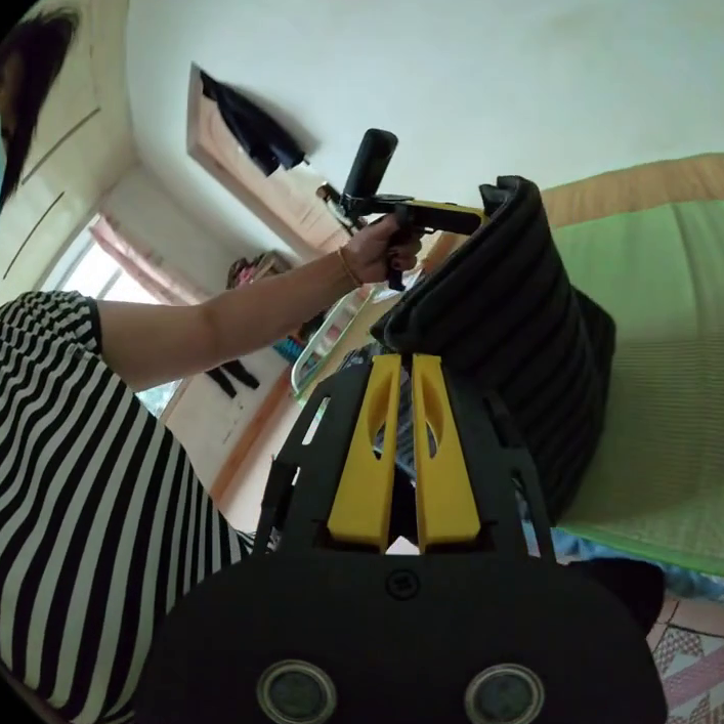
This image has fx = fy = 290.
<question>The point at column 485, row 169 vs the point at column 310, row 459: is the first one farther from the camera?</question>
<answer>yes</answer>
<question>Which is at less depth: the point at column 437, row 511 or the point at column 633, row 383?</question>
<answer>the point at column 437, row 511</answer>
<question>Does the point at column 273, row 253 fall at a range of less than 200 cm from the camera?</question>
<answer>no</answer>
